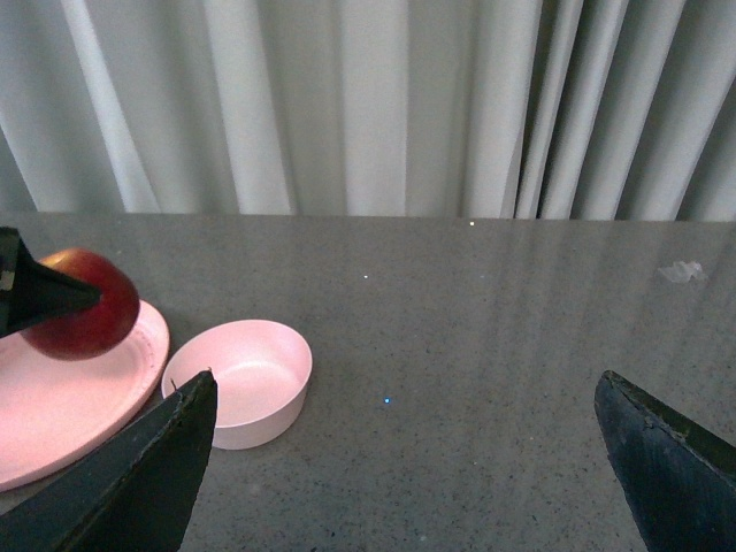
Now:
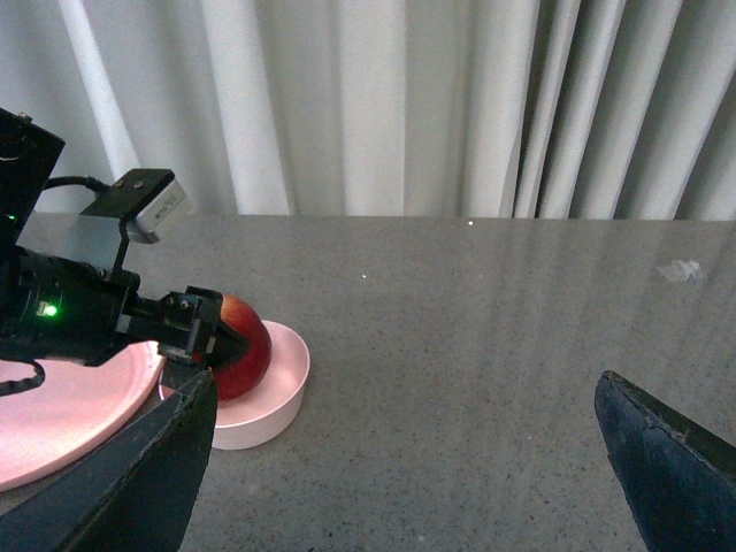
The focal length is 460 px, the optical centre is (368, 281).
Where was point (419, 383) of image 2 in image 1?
[421, 383]
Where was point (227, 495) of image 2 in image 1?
[229, 494]
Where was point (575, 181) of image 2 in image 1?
[577, 182]
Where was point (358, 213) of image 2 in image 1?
[359, 213]
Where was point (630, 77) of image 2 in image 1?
[632, 79]
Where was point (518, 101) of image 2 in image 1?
[520, 102]
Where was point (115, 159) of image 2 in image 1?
[117, 158]
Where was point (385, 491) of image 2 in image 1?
[388, 491]
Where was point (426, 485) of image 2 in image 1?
[428, 486]
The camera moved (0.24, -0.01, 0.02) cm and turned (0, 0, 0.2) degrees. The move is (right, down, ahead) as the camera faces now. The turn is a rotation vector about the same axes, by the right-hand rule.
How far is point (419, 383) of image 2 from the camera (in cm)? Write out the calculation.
Same point in image 1: (421, 383)
Lens distortion: small
Without the rotation = (421, 383) rotated by (0, 0, -0.2) degrees = (421, 383)
Parallax in x = 421 - 419 = 2 px, too small to triangulate
Depth by eye: about 42.0 cm
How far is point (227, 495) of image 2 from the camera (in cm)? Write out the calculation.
Same point in image 1: (229, 494)
Lens distortion: small
Without the rotation = (229, 494) rotated by (0, 0, -0.2) degrees = (230, 494)
Parallax in x = 230 - 227 = 3 px, too small to triangulate
Depth by eye: about 32.8 cm
